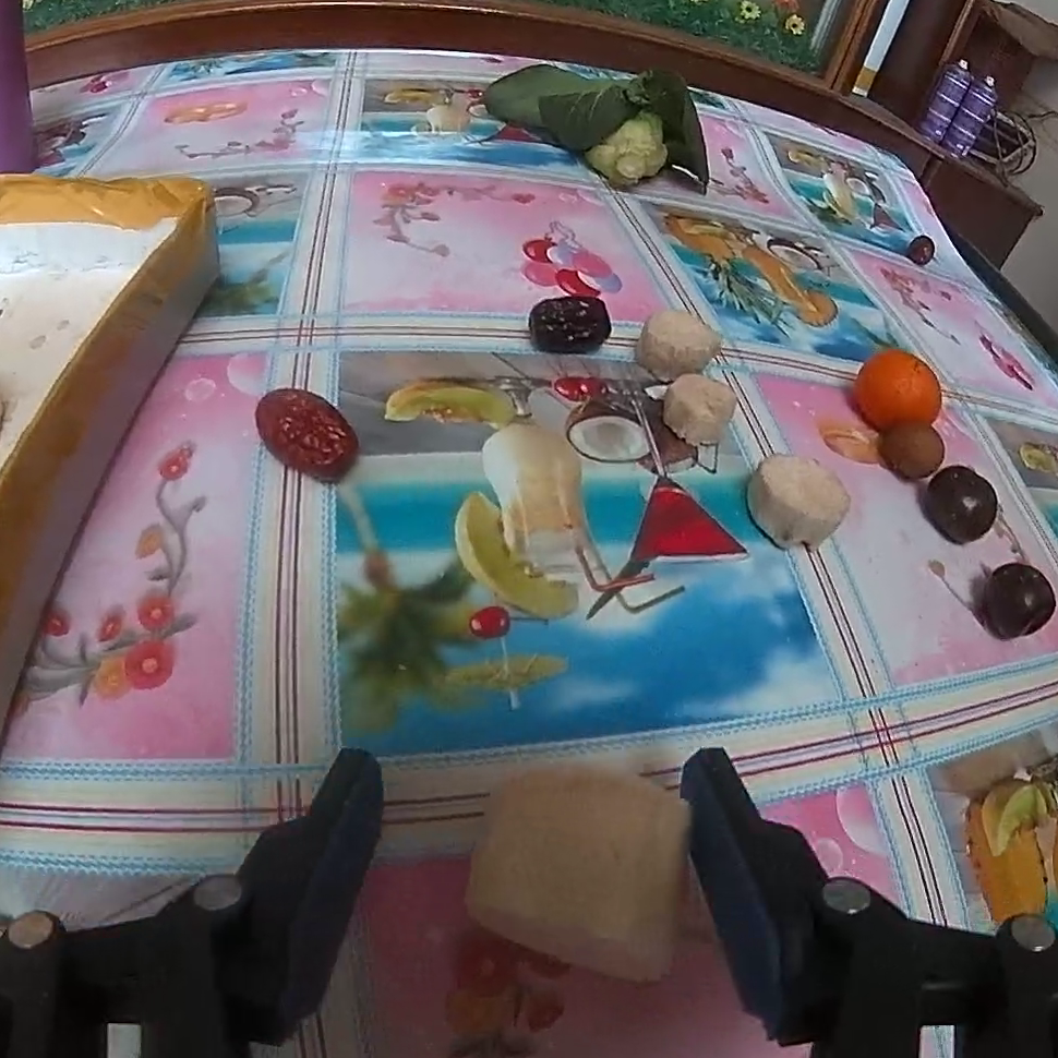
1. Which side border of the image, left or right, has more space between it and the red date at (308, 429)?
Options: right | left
right
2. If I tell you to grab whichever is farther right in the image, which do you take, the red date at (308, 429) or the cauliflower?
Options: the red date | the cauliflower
the cauliflower
